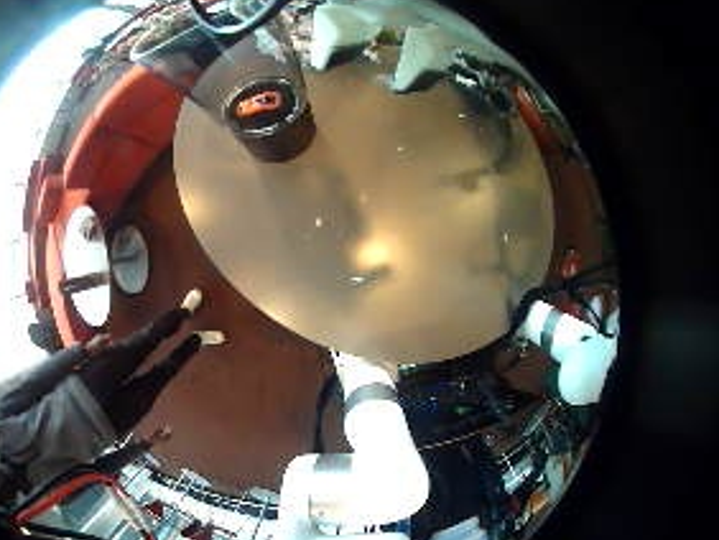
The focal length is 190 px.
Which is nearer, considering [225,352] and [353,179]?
[353,179]

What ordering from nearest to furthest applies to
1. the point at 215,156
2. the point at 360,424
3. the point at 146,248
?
the point at 360,424, the point at 215,156, the point at 146,248

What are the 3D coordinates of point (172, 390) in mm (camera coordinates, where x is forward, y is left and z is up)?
(926, 1630, -1116)

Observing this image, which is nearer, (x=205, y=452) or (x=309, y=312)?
(x=309, y=312)

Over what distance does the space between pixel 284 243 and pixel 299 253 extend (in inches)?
1.18

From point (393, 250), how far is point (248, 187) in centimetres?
25.7

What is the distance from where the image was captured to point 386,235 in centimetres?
31.4

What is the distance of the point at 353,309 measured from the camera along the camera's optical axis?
31.7 cm

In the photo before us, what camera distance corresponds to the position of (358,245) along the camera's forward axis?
0.308 m

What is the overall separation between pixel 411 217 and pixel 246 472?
272.4 cm

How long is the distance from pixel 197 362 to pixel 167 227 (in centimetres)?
109.7

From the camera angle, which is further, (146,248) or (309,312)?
(146,248)

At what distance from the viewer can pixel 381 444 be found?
0.176 meters

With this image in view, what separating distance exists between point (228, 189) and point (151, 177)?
4.986 feet

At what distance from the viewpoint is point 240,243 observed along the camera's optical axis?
0.912 ft

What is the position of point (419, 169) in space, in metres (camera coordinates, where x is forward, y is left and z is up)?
(0.313, -0.107, 0.163)

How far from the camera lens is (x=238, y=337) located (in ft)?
3.376

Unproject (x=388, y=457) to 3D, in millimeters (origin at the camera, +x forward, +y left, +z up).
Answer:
(156, -54, -195)

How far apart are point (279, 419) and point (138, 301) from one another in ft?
5.247

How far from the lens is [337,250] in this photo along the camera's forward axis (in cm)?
30.5

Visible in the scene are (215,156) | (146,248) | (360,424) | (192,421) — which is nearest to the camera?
(360,424)

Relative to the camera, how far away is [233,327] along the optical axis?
3.343 feet

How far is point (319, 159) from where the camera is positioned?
288 millimetres
